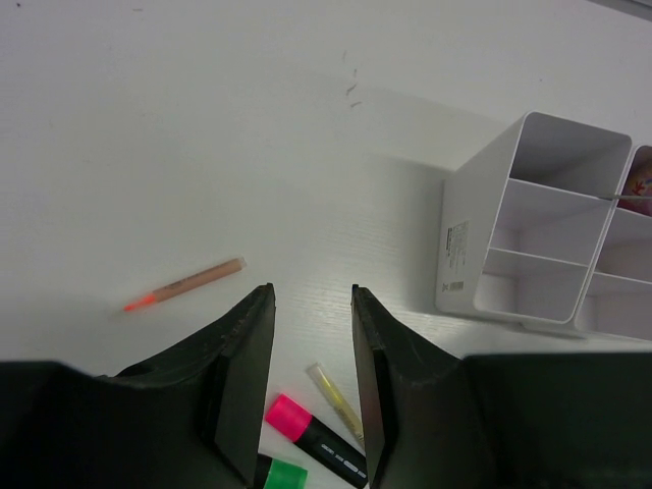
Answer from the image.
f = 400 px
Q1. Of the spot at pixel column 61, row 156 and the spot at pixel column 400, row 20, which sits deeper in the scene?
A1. The spot at pixel column 400, row 20.

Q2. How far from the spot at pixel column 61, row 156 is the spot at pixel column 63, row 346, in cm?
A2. 16.4 cm.

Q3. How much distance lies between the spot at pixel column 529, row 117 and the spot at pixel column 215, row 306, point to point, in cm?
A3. 29.4 cm.

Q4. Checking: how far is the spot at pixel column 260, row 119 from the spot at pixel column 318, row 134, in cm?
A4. 5.9 cm.

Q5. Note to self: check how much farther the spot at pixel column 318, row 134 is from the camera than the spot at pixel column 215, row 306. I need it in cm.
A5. 5.2 cm.

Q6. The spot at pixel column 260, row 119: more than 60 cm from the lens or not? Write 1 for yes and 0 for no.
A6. 0

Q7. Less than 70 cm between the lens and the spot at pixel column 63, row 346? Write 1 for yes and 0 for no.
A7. 1

